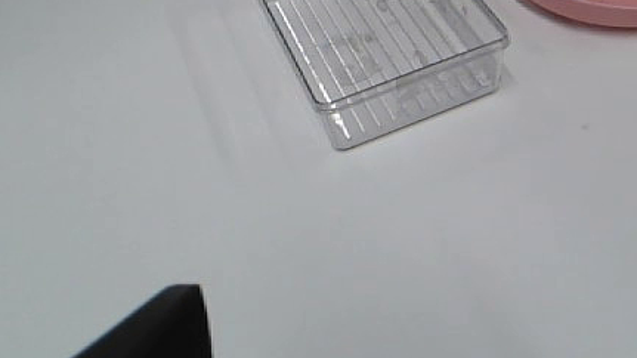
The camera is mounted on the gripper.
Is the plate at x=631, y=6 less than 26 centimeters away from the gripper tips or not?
no
